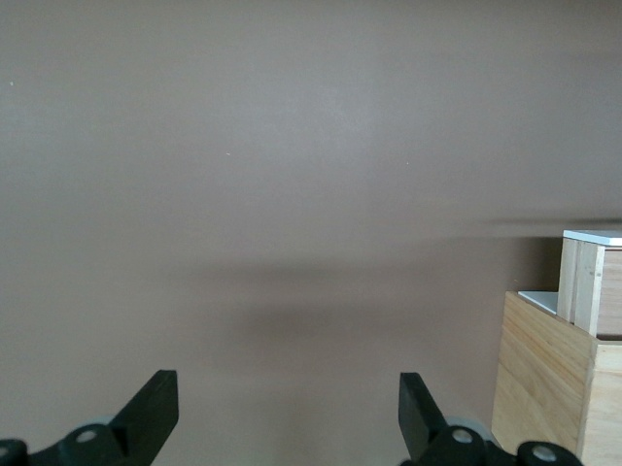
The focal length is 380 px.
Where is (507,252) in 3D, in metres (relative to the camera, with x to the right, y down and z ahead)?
(0.318, 0.026, 0.614)

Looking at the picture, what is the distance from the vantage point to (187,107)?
0.568 metres

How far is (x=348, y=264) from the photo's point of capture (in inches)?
24.14

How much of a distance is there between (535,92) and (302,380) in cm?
59.2

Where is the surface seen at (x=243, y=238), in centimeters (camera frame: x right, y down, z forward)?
(-11.3, 0.2, 60.2)

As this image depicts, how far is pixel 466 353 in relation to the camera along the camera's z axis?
0.642 metres

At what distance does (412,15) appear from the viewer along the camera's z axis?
54.8cm

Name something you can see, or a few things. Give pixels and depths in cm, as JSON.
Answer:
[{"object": "oak-topped box", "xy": [544, 383], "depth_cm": 51.7}]

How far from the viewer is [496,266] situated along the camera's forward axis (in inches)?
24.32

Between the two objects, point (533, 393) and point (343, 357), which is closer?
point (533, 393)

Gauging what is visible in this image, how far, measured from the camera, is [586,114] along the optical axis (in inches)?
22.69

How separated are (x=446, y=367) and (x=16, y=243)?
2.426ft

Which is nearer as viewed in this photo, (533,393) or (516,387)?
(533,393)

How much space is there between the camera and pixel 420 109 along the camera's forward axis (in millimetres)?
572

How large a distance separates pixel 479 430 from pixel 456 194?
423 millimetres

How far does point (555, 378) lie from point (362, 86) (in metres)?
0.488

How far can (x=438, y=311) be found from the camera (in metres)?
0.628
